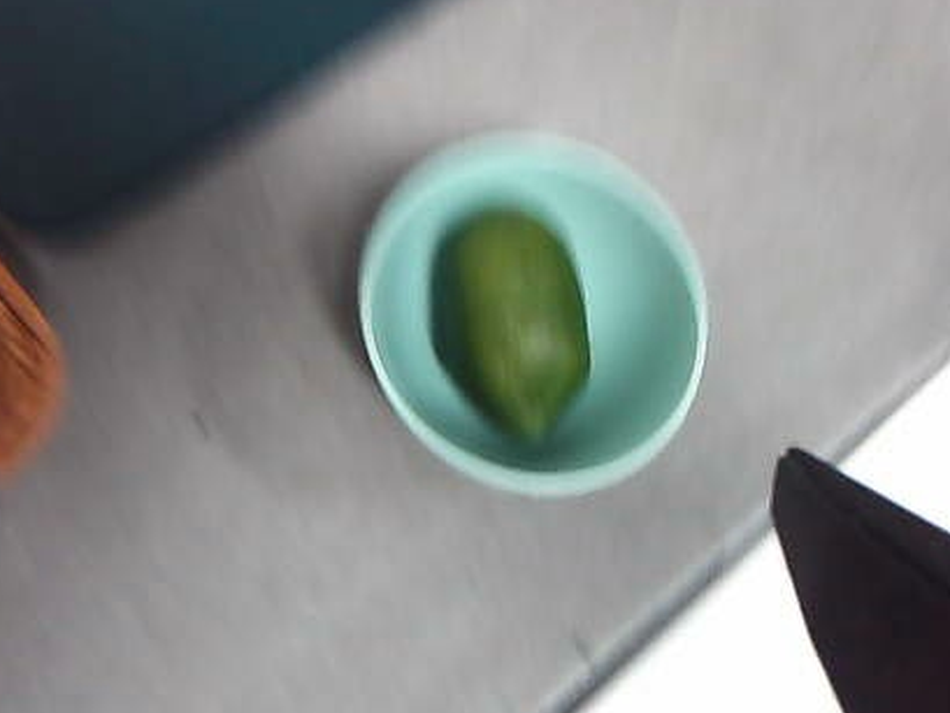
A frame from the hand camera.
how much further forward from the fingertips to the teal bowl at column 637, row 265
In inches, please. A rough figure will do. 10 inches.
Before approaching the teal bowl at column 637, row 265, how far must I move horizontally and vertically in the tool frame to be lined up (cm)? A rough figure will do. 9 centimeters to the right, 8 centimeters down.
